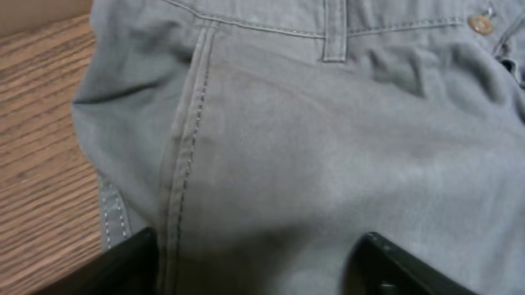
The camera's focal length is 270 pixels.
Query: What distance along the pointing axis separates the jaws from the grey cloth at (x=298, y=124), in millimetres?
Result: Roughly 39 millimetres ahead of the tips.
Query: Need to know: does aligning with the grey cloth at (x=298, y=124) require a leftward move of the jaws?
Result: no
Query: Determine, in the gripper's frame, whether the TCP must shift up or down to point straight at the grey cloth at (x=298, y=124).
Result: Move the gripper up.
